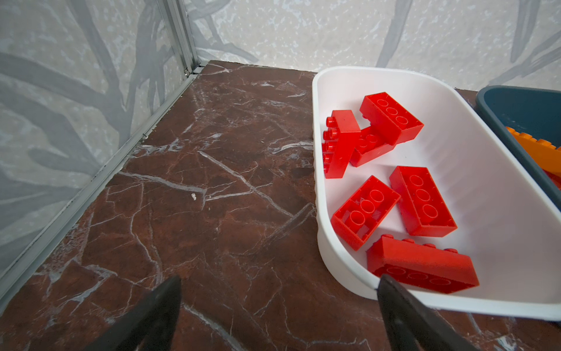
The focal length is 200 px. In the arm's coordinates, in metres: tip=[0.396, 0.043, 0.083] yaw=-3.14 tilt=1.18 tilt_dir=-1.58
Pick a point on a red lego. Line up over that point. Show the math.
Red lego: at (355, 221)
Going straight down, the gripper lands at: (276, 314)
Offset right in the picture ≈ 0.071 m
Offset up in the picture ≈ 0.063 m
Picture right, in the arm's axes = (cos(yaw), sin(yaw)) = (cos(-3.14), sin(-3.14)) = (-1.000, -0.002)
Picture up, in the arm's axes = (-sin(yaw), cos(yaw)) = (0.002, -1.000)
Move = offset right * picture right + offset up * picture up = 0.071 * (-1.000, -0.002) + 0.063 * (0.002, -1.000) = (-0.071, -0.063) m
Target = tip + move = (0.396, 0.043) + (-0.071, -0.063) = (0.325, -0.020) m
Length of the move = sqrt((-0.071)^2 + (-0.063)^2) = 0.095 m
Lined up before the move (within 0.02 m)? 0.095 >= 0.02, so no
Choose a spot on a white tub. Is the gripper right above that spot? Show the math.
White tub: at (507, 217)
Going straight down, the gripper lands at: (276, 314)
Offset right in the picture ≈ 0.185 m
Offset up in the picture ≈ 0.055 m
Picture right, in the arm's axes = (cos(yaw), sin(yaw)) = (cos(-3.14), sin(-3.14)) = (-1.000, -0.002)
Picture up, in the arm's axes = (-sin(yaw), cos(yaw)) = (0.002, -1.000)
Move = offset right * picture right + offset up * picture up = 0.185 * (-1.000, -0.002) + 0.055 * (0.002, -1.000) = (-0.185, -0.055) m
Target = tip + move = (0.396, 0.043) + (-0.185, -0.055) = (0.211, -0.012) m
Length of the move = sqrt((-0.185)^2 + (-0.055)^2) = 0.193 m
Lined up (within 0.02 m)? 0.193 >= 0.02, so no
